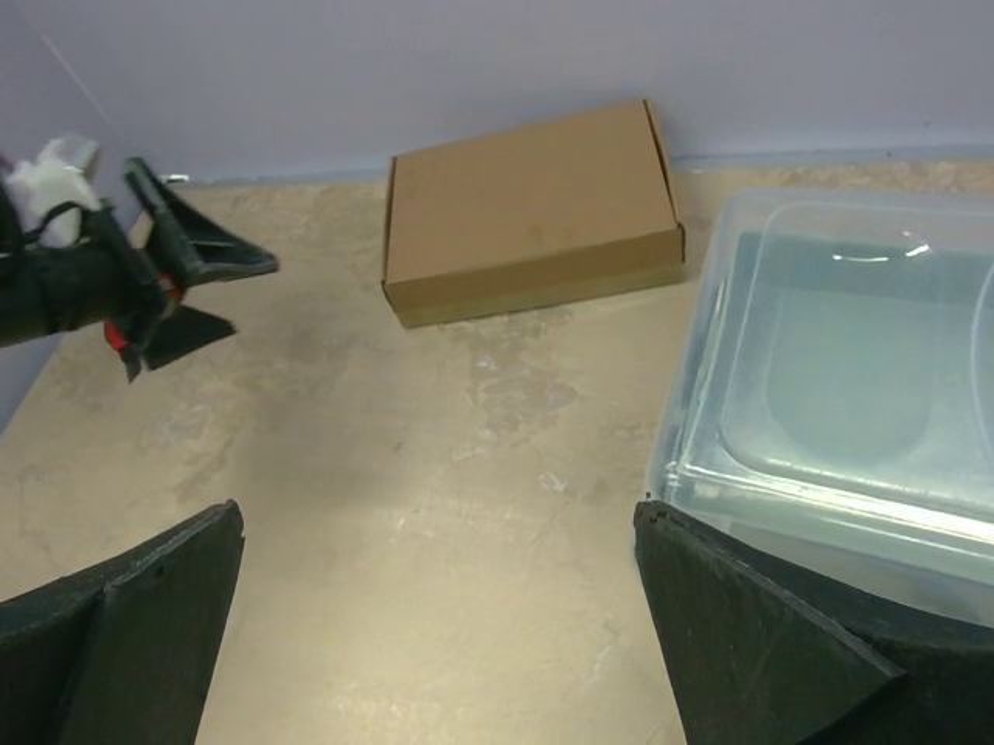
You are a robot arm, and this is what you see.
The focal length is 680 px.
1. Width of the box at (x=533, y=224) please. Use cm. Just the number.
25.3
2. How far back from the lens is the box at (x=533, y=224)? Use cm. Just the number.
59.0
